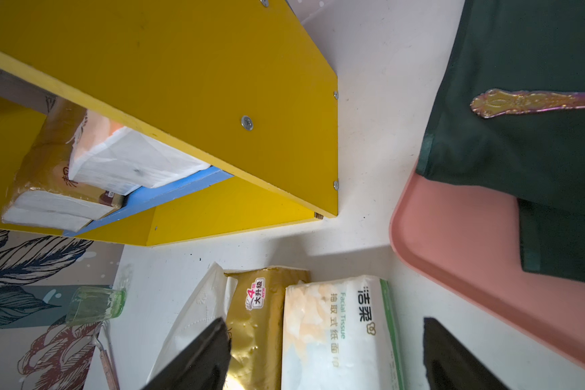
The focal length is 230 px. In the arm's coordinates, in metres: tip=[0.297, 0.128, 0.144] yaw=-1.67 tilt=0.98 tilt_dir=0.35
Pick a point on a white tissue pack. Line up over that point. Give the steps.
White tissue pack: pixel (340, 362)
Where the gripper would land: (404, 314)
Error right in the picture ≈ -0.034 m
Error up in the picture ≈ -0.029 m
Picture right, in the arm's axes = (cos(yaw), sin(yaw)) = (cos(-1.67), sin(-1.67)) = (-0.099, -0.995)
Picture up, in the arm's axes = (-sin(yaw), cos(yaw)) = (0.995, -0.099)
Move = error right * picture right + error up * picture up = -0.034 * (-0.099, -0.995) + (-0.029) * (0.995, -0.099) = (-0.025, 0.037) m
Goal = tip + move = (0.297, 0.128) + (-0.025, 0.037) = (0.272, 0.165) m
Distance to move = sqrt((-0.025)^2 + 0.037^2) = 0.045 m
Already lined up (within 0.02 m)? 0.045 >= 0.02, so no
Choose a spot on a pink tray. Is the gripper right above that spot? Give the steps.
Pink tray: pixel (455, 226)
Where the gripper would land: (404, 314)
Error right in the picture ≈ 0.051 m
Error up in the picture ≈ 0.066 m
Picture right, in the arm's axes = (cos(yaw), sin(yaw)) = (cos(-1.67), sin(-1.67)) = (-0.099, -0.995)
Picture up, in the arm's axes = (-sin(yaw), cos(yaw)) = (0.995, -0.099)
Move = error right * picture right + error up * picture up = 0.051 * (-0.099, -0.995) + 0.066 * (0.995, -0.099) = (0.061, -0.057) m
Goal = tip + move = (0.297, 0.128) + (0.061, -0.057) = (0.358, 0.071) m
Distance to move = sqrt(0.061^2 + (-0.057)^2) = 0.083 m
Lined up (within 0.02 m)? 0.083 >= 0.02, so no
